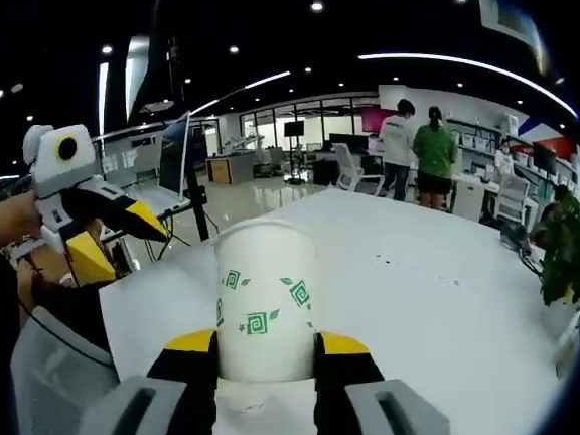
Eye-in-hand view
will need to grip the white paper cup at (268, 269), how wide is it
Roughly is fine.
5cm.
